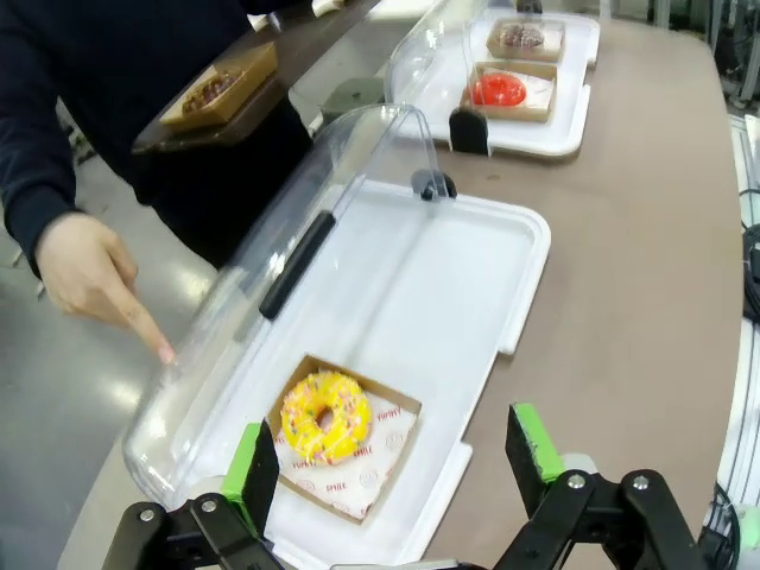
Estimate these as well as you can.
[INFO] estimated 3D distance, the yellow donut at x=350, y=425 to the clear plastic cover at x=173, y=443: 168 millimetres.
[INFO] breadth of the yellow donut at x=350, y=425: 91 millimetres.
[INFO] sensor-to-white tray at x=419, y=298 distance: 483 millimetres.
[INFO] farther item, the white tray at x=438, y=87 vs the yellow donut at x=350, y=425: The white tray.
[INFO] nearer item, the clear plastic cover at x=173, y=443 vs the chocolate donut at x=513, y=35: The clear plastic cover.
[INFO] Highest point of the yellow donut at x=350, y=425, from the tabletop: 40 millimetres.
